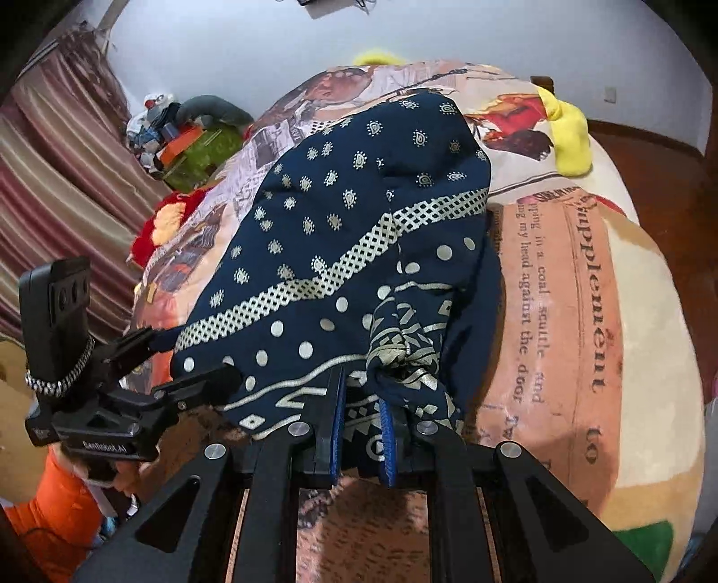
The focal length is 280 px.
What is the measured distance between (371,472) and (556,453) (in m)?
0.10

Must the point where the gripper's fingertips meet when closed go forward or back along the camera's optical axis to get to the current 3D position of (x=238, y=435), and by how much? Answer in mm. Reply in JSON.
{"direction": "forward", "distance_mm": 31}

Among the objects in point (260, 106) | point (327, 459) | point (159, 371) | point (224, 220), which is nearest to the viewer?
point (327, 459)

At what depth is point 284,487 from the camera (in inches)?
2.12

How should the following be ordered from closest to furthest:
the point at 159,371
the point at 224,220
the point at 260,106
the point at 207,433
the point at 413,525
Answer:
the point at 413,525
the point at 207,433
the point at 159,371
the point at 224,220
the point at 260,106

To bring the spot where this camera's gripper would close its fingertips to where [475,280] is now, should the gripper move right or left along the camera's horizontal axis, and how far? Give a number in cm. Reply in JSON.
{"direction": "right", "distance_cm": 5.7}

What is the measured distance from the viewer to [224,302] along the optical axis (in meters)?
0.15

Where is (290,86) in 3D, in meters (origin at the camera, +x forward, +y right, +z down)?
(1.161, -0.402, -1.213)

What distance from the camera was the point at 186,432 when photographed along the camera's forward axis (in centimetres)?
16.5

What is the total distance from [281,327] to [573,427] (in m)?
0.17

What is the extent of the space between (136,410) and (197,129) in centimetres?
177.2

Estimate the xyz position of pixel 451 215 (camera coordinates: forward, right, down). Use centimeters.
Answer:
(13.8, 4.8, -4.7)

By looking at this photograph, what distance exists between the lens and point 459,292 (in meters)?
0.13

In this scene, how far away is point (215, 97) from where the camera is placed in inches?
44.54

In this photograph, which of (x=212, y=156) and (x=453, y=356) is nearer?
(x=453, y=356)

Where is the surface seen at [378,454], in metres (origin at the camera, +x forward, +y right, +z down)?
(0.102, 0.007, 0.063)

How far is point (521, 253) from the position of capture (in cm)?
16.6

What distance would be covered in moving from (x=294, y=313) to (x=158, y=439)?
0.323 feet

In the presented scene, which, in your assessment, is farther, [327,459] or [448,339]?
[448,339]

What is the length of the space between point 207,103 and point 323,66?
0.71m

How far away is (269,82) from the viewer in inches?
44.54

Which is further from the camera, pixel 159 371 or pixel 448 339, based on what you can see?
pixel 159 371

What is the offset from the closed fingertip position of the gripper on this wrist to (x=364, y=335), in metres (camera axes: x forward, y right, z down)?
(0.011, 0.000, -0.020)

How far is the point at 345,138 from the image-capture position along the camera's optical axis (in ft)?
0.51

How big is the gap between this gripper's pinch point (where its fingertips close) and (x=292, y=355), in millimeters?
38

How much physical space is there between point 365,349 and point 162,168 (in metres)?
1.88

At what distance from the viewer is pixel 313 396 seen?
0.12 metres
